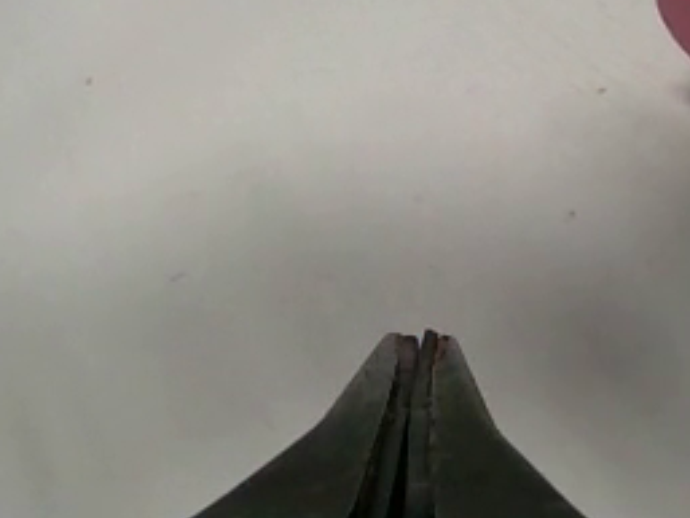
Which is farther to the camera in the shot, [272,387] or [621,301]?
[272,387]

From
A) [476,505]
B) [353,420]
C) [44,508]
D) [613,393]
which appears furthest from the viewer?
[44,508]

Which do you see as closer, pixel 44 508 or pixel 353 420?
pixel 353 420

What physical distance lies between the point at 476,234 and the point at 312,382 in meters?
0.08

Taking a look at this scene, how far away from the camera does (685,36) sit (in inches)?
13.01

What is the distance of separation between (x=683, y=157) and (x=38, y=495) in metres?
0.29

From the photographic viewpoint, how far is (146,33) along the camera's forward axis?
620 millimetres

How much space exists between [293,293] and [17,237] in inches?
8.34

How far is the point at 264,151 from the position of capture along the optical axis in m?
0.49

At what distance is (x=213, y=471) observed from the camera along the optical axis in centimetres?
39.4

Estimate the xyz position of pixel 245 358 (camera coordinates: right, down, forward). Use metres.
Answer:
(-0.038, 0.039, 0.418)

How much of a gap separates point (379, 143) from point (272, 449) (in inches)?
5.44

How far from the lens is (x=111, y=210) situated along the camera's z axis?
0.53 m

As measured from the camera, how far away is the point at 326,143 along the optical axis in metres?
0.47

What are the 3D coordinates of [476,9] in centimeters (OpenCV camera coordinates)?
(5.8, -11.0, 45.9)

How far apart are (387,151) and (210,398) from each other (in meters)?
0.12

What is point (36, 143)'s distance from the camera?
618 mm

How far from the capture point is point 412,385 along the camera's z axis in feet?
0.40

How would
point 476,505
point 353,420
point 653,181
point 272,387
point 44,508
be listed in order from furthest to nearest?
point 44,508 → point 272,387 → point 653,181 → point 353,420 → point 476,505

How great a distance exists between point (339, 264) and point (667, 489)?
0.17 m

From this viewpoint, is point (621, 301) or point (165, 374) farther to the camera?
point (165, 374)

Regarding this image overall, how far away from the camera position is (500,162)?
1.305 feet

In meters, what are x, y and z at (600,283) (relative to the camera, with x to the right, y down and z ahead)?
(0.084, 0.008, 0.340)
